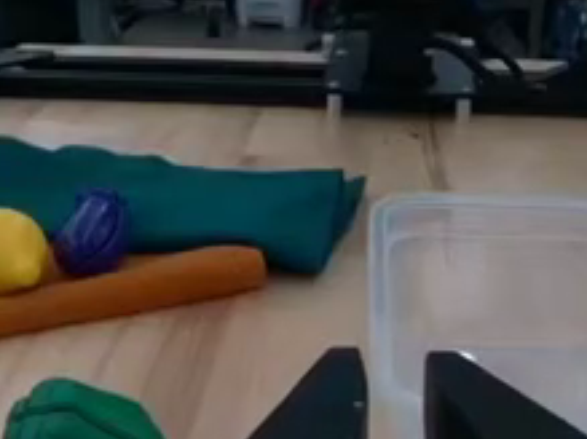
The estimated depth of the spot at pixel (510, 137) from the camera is 68.8 centimeters.
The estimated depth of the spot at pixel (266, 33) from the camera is 473.0 centimeters.
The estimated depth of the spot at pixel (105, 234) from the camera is 46.2 centimeters.
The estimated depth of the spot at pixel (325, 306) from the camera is 44.9 centimeters.
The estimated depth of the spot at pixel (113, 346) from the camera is 41.5 centimeters.
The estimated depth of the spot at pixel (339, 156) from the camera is 64.9 centimeters.
